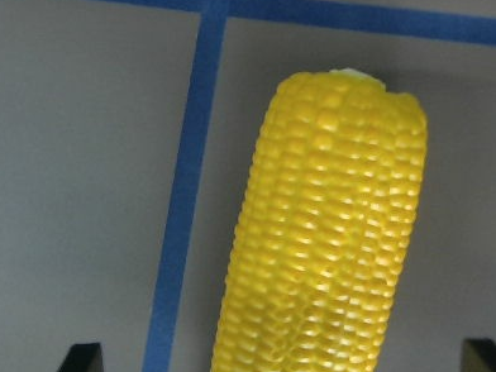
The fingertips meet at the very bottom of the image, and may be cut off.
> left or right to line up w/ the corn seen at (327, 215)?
Right
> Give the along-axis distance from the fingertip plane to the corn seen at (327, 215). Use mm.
Approximately 6mm
